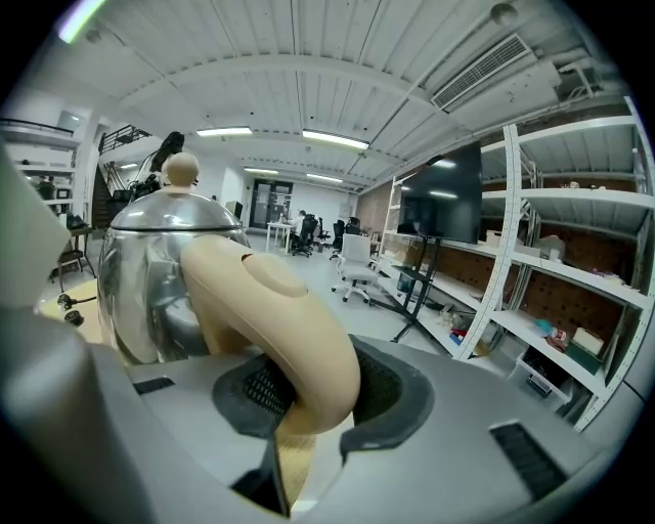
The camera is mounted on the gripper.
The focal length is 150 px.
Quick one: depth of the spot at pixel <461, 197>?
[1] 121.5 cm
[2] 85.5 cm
2
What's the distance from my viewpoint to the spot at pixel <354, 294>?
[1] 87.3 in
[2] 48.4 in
1
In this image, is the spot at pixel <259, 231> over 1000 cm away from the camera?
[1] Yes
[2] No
2
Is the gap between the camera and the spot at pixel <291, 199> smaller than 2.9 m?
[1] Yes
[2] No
2
